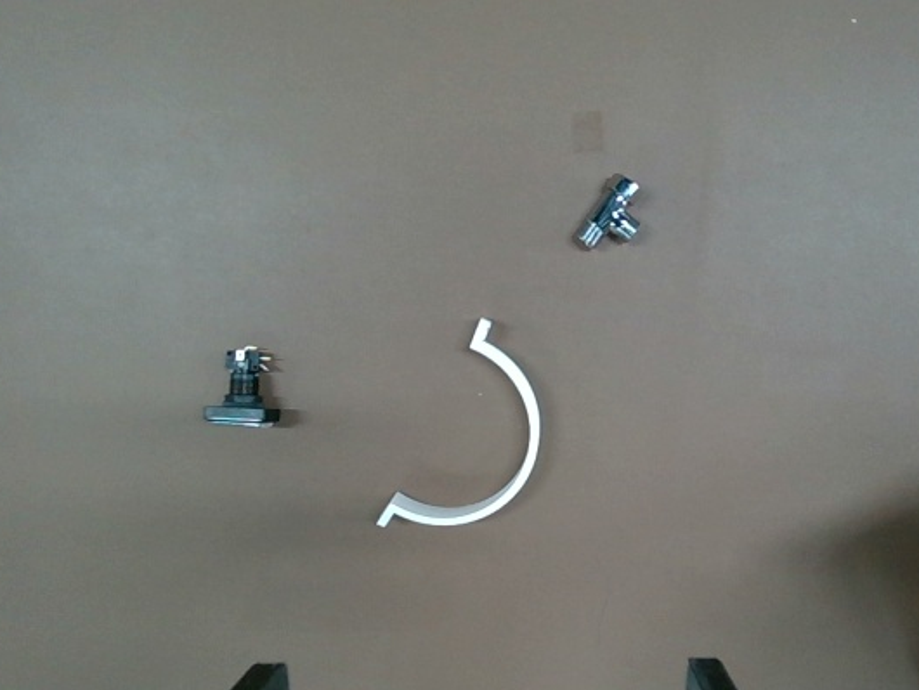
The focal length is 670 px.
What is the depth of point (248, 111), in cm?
52.6
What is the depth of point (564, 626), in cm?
60.0
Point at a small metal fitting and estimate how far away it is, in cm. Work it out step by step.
Position in the image: (607, 215)
Endpoints: (597, 207), (637, 231)
Apparent span = √((637 - 597)² + (231 - 207)²) = 47 px
Physical span ≈ 3.7 cm
Depth = focal length × physical span / apparent span = 670 × 3.7 / 47 = 52.7 cm
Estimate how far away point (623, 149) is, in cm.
52.6
